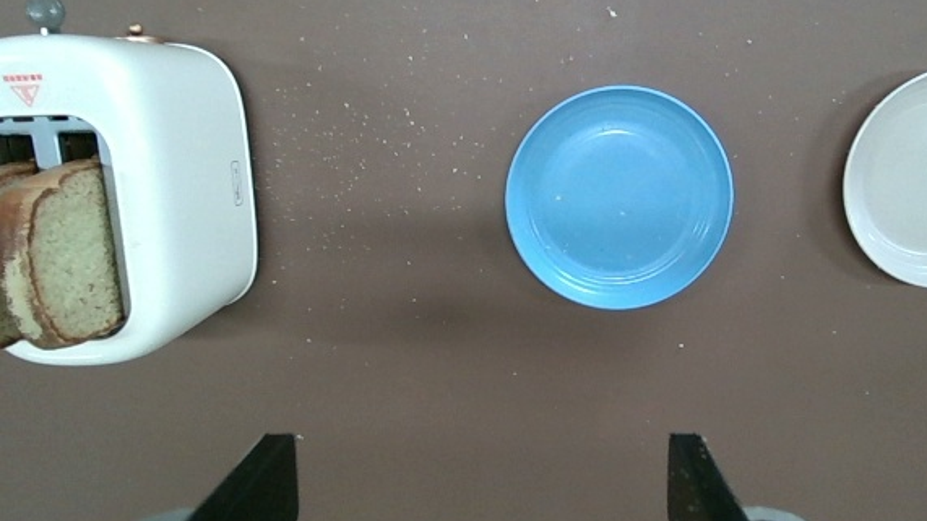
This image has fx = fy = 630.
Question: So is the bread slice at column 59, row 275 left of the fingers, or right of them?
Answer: Left.

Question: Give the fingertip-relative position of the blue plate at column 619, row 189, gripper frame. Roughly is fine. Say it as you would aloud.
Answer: Nine centimetres right, four centimetres up, forty centimetres forward.

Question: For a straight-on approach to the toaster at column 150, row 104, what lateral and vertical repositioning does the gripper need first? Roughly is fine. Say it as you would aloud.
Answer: Twenty-four centimetres left, eleven centimetres up.

